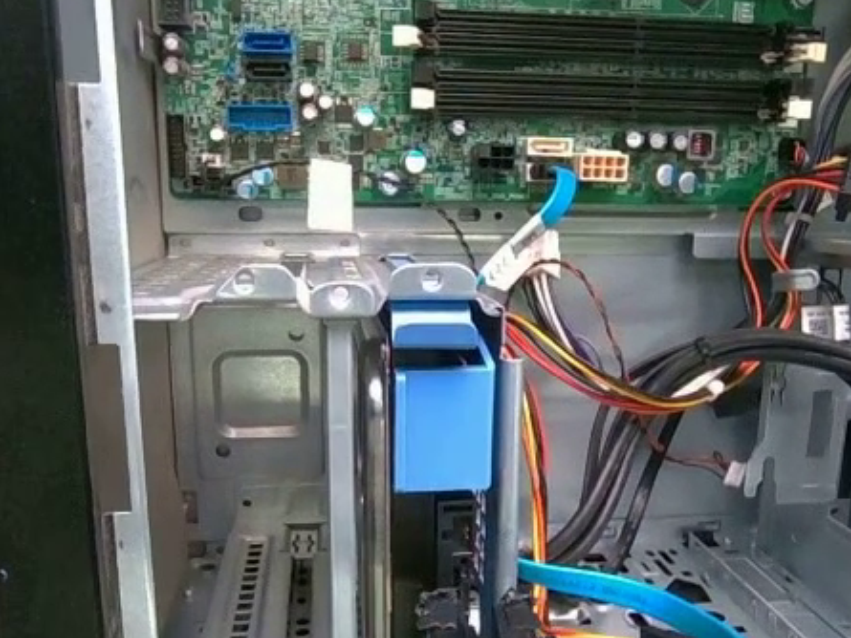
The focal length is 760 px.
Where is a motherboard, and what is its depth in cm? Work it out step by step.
Position in the image: (480, 42)
Opposite edges: (157, 47), (823, 47)
Size in the image = 823 - 157 = 666 px
Actual size ≈ 24.4 cm
Depth = focal length × actual size / size in the image = 760 × 24.4 / 666 = 27.8 cm
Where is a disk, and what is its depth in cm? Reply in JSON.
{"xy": [440, 405], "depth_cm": 16.0}
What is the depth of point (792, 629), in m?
0.26
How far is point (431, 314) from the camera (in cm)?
15.4
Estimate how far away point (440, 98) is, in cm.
28.0
